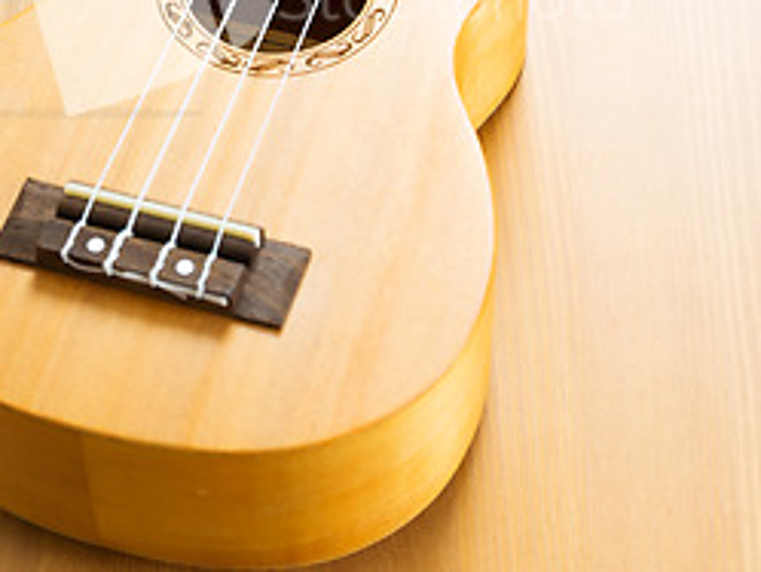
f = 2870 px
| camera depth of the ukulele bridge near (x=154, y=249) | 84.1 cm |
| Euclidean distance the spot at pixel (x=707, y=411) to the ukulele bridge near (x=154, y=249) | 18.5 cm |
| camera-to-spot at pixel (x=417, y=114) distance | 86.9 cm |
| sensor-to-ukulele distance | 87.4 cm |
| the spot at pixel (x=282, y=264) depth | 83.4 cm |
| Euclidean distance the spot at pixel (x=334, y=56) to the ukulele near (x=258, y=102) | 2.9 cm |
